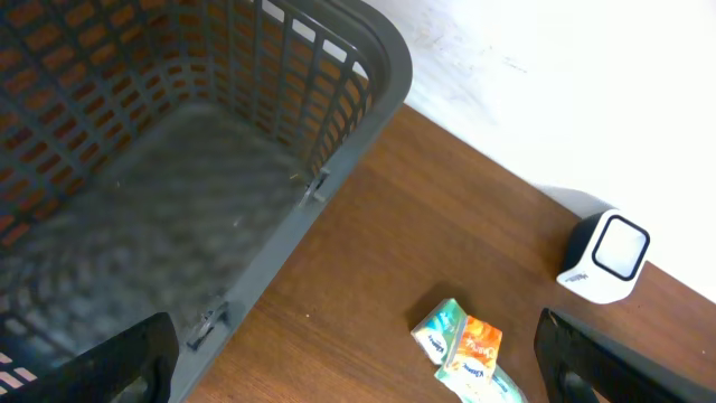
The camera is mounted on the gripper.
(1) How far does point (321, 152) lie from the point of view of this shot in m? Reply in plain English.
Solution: Looking through the camera, point (321, 152) is about 0.463 m away.
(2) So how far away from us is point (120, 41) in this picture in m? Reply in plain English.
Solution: Point (120, 41) appears at a camera distance of 0.362 m.
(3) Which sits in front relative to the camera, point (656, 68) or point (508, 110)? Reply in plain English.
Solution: Weighing point (656, 68) against point (508, 110) for camera distance, the nearer is point (656, 68).
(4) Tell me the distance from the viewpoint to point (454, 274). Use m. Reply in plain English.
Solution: The distance from the camera to point (454, 274) is 0.543 m.
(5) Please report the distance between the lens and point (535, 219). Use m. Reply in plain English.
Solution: The camera is separated from point (535, 219) by 0.616 m.
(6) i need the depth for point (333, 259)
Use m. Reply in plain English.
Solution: From the lens, point (333, 259) is about 0.509 m away.
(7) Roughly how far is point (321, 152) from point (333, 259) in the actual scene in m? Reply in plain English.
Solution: A string stretched from point (321, 152) to point (333, 259) would measure 0.150 m.
